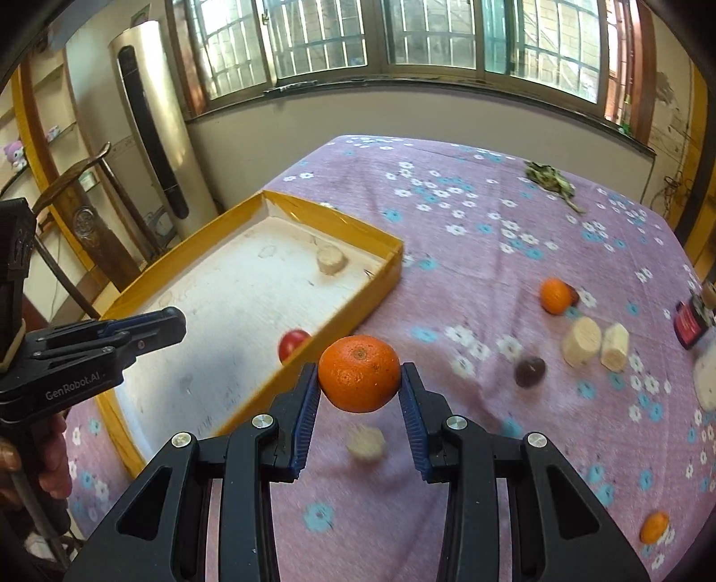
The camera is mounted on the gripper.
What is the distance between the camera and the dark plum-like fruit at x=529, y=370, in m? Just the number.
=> 0.177
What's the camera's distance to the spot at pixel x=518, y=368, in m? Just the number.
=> 0.186
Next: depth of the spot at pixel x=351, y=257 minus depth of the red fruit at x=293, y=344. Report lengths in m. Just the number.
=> 0.096
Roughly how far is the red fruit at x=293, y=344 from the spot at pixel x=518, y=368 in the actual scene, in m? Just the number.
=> 0.180
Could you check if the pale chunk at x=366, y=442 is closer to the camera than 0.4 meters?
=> yes
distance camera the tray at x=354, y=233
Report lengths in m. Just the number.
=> 0.295
